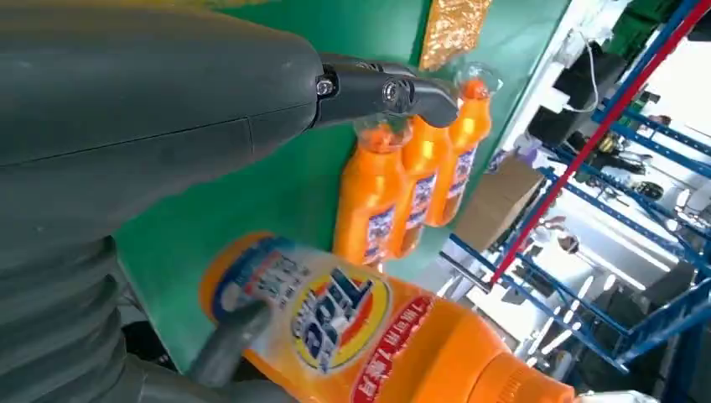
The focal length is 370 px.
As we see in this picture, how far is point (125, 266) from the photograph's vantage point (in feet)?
0.946

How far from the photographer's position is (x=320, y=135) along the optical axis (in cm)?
38.0

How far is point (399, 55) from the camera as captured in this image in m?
0.393

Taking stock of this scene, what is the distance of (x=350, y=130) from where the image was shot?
41.4cm

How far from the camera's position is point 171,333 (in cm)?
38.5

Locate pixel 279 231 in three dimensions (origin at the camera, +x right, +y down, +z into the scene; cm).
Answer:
(-8.7, 3.3, 42.5)

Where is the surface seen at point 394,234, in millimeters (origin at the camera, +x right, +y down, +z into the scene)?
(61, 48, 563)

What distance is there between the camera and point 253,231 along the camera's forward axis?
388 millimetres

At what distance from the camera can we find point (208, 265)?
0.365 meters

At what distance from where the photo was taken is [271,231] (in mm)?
413

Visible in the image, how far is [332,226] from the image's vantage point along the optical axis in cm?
51.2
